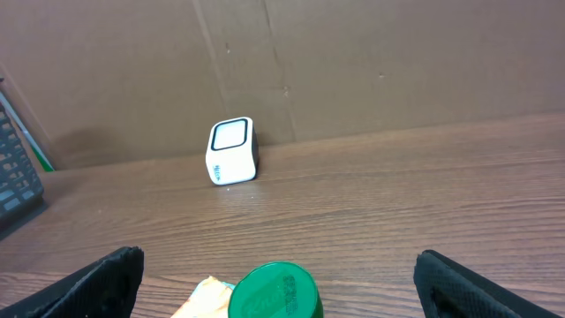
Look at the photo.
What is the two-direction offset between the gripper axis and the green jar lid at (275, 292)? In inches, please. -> left by 0.1 inches; down by 4.0 inches
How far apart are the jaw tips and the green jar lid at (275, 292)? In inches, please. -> 4.9 inches
